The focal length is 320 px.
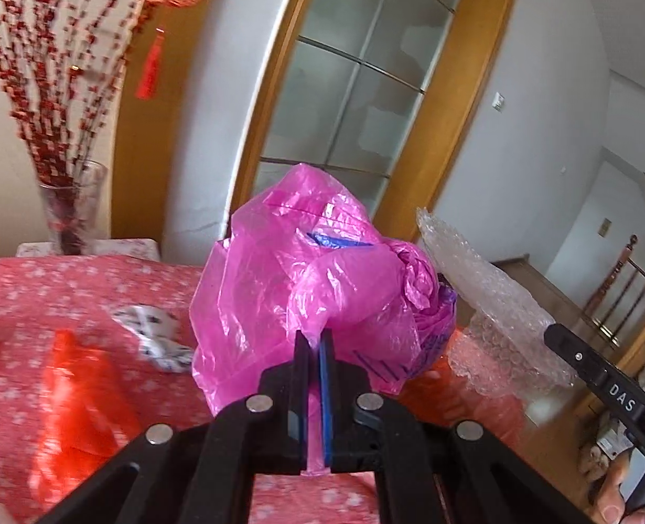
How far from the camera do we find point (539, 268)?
12.570ft

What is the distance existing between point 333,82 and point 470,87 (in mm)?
641

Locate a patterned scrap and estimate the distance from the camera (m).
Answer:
(153, 333), 0.251 m

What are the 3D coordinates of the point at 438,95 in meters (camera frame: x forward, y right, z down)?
(1.364, 0.574, -0.818)

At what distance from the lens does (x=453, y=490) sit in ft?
0.177

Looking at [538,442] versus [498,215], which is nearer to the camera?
[538,442]

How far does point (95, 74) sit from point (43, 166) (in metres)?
0.342

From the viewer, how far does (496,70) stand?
1212mm

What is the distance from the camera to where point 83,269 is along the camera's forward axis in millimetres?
278

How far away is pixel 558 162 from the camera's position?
7.630 feet

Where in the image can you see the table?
[1, 286]

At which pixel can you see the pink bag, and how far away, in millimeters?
[310, 281], 124 millimeters

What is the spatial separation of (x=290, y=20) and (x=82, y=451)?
0.923m

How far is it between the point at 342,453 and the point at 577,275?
531.4cm

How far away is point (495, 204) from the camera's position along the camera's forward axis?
78.56 inches

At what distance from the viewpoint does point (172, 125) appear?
2.240 ft

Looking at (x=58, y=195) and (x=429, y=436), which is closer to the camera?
(x=429, y=436)

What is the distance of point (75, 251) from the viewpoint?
45.5 cm

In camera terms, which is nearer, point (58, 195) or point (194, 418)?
point (194, 418)

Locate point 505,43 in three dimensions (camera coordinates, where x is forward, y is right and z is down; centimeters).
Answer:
(113.0, 91.8, -107.6)
